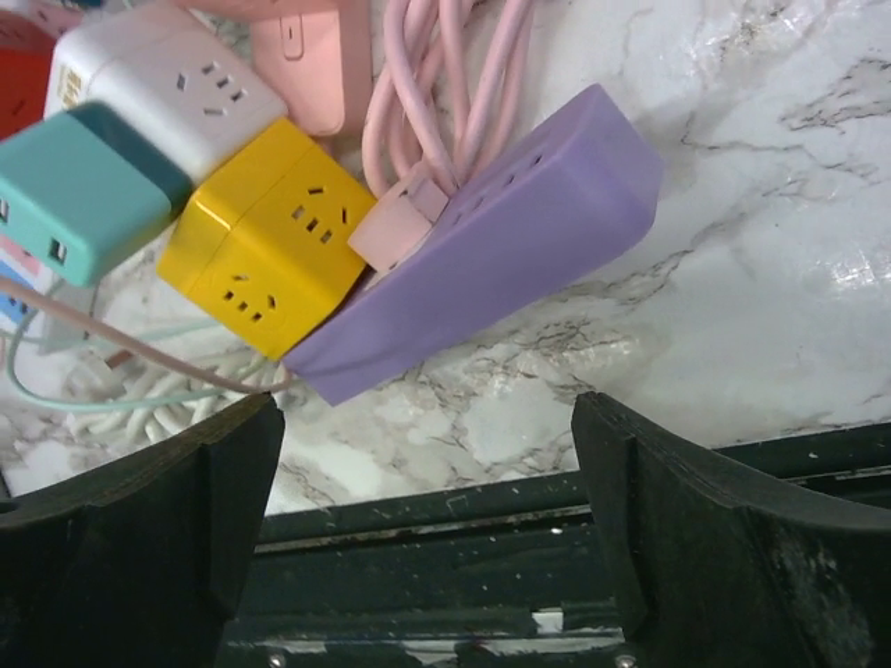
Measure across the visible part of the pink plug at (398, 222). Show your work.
True span ≈ 3.7 cm
Endpoints: (364, 257), (436, 186)
Span in the image = √((436 − 364)² + (257 − 186)²) = 101 px
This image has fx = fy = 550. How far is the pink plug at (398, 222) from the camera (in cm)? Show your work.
Distance = focal length × true span ÷ span in the image = 550 × 3.7 ÷ 101 = 20.1 cm
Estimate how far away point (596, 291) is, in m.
0.224
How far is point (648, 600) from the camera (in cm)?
10.0
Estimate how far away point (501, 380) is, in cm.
25.1
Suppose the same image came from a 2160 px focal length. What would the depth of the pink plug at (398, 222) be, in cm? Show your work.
Distance = focal length × true span ÷ span in the image = 2160 × 3.7 ÷ 101 = 79.1 cm
